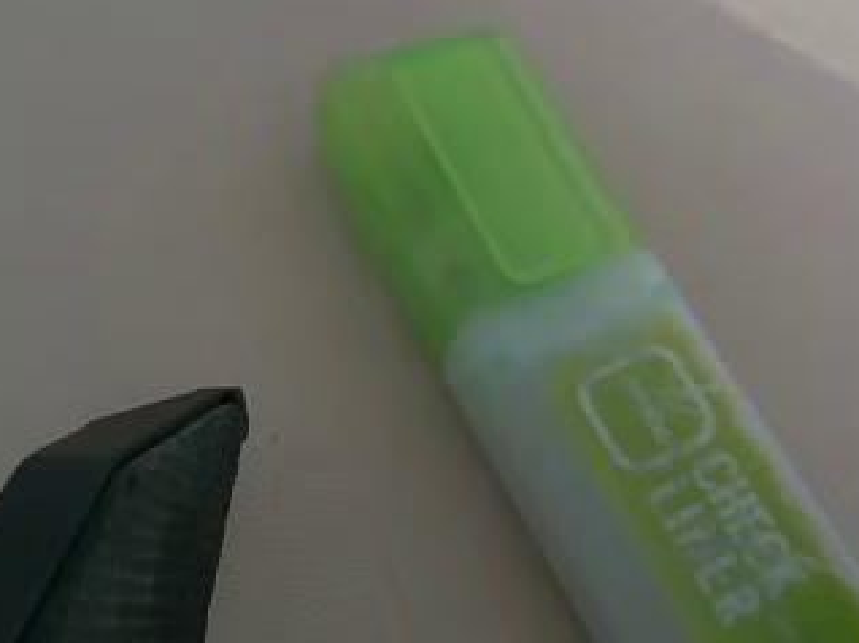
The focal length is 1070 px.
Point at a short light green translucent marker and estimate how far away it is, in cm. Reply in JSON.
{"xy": [692, 517], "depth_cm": 9.9}
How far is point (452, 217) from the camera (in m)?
0.11
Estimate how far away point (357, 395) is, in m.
0.12
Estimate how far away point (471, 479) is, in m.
0.12
